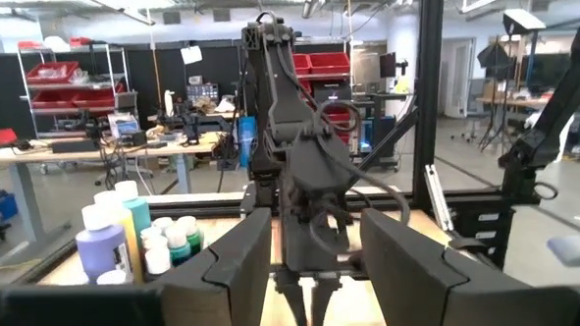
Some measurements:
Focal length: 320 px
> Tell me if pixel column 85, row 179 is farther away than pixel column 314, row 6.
No.
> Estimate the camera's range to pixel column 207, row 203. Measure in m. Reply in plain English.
That's 0.79m.
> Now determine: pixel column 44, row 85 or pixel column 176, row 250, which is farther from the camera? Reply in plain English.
Pixel column 44, row 85.
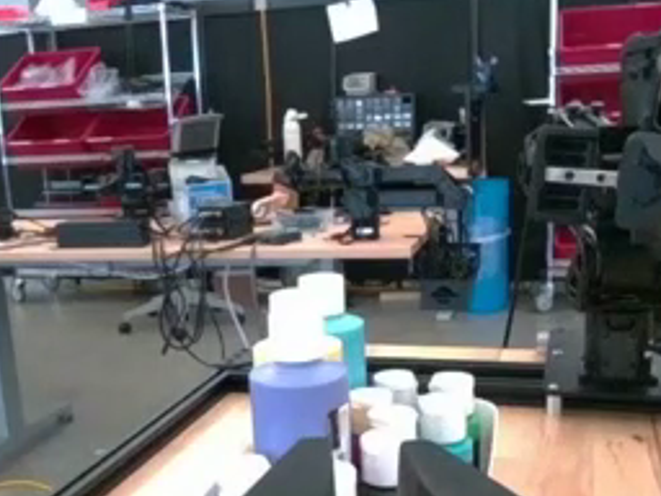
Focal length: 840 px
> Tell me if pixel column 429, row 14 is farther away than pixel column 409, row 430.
Yes.
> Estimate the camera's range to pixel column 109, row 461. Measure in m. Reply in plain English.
That's 0.63m.
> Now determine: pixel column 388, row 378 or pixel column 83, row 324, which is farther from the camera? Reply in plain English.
Pixel column 83, row 324.
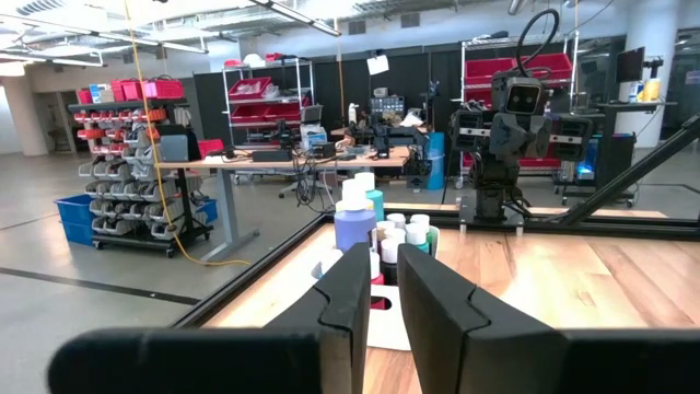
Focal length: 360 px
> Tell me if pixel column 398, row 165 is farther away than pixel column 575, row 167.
No.
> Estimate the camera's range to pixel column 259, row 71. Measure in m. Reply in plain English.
That's 5.20m.
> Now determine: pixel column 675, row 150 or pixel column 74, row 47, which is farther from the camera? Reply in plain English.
Pixel column 74, row 47.
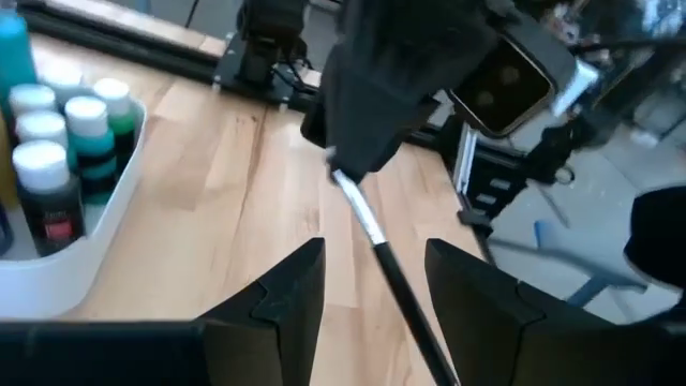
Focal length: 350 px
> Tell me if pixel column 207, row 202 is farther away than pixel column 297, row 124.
No.
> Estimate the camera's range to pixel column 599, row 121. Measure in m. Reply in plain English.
That's 0.63m.
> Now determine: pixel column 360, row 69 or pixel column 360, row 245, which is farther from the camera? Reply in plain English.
Pixel column 360, row 245.
